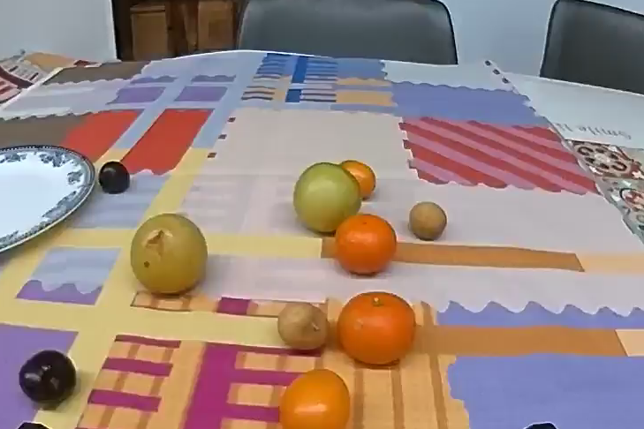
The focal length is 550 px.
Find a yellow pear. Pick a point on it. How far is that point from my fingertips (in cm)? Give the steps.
Where the fingertips would meet: at (291, 416), depth ~ 12.9 cm
Yellow pear: at (169, 255), depth ~ 31.3 cm
Ahead = object depth - fingertip depth = 31.3 - 12.9 = 18.4 cm
Right of the fingertips ~ -7.0 cm
Down from the fingertips ~ -4.3 cm
Total distance = sqrt(ahead**2 + right**2 + down**2) = sqrt(18.4**2 + (-7.0)**2 + (-4.3)**2) = 20.2 cm
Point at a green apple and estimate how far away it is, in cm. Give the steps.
Location: (328, 196)
Edges: (300, 221), (348, 173)
Size in the image = sqrt((348 - 300)**2 + (221 - 173)**2) = 68 px
Actual size ~ 4.8 cm
Depth = focal length * actual size / size in the image = 550 * 4.8 / 68 = 38.8 cm
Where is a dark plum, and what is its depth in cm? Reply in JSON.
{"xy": [46, 378], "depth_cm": 25.0}
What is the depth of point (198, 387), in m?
0.275
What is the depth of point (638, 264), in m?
0.361
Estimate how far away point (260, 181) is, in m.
0.462
